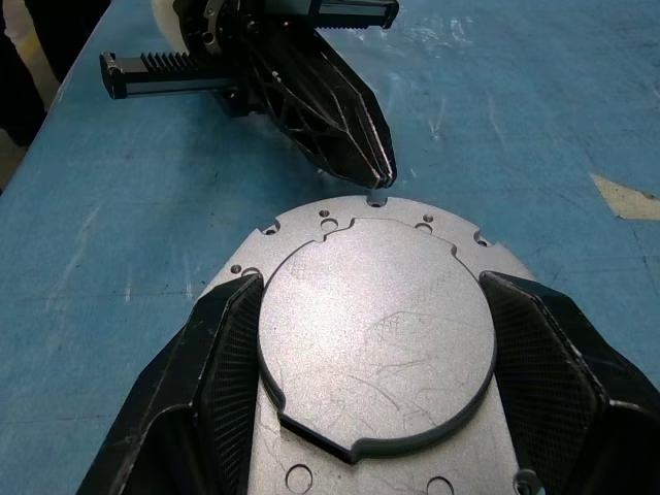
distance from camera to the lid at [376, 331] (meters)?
around 0.086 m
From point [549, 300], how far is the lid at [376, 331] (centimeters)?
around 3.4 cm
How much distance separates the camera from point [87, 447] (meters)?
around 0.121 m
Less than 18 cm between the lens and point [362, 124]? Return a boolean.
true
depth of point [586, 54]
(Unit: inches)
around 9.9 in
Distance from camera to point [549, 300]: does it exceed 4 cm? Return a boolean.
true
